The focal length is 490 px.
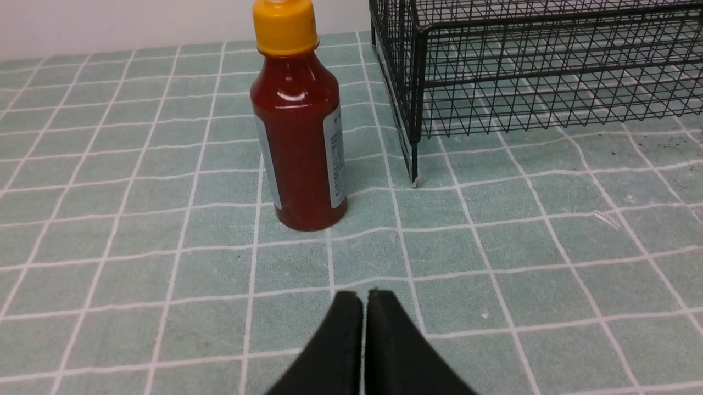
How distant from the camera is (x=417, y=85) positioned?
12.13 inches

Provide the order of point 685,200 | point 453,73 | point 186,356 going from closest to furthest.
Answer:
1. point 186,356
2. point 685,200
3. point 453,73

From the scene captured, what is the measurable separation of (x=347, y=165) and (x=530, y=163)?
139 millimetres

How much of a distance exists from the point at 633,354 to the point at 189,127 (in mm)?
360

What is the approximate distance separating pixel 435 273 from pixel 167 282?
0.161 metres

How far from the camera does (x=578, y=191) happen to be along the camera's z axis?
13.80 inches

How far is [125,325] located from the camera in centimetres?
27.8

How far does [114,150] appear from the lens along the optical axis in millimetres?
403

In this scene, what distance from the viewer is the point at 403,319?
0.324 feet

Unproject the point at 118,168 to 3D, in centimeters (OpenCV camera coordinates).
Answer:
(-18.2, -2.8, 38.5)

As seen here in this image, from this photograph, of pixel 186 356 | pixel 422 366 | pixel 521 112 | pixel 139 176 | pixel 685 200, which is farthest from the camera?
pixel 521 112

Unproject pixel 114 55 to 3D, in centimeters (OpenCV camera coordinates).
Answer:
(-25.4, -15.8, 53.1)

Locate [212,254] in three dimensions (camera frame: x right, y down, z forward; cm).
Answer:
(-9.0, 3.2, 31.5)

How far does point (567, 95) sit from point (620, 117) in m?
0.050

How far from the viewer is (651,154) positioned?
14.93 inches

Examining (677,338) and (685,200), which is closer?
(677,338)

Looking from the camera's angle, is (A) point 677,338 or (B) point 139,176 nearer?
(A) point 677,338

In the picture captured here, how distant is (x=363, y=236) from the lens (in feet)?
1.063

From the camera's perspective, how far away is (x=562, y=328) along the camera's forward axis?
26.8 cm

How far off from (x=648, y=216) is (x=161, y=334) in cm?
31.2

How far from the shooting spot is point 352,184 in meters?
0.363

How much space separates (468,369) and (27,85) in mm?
485
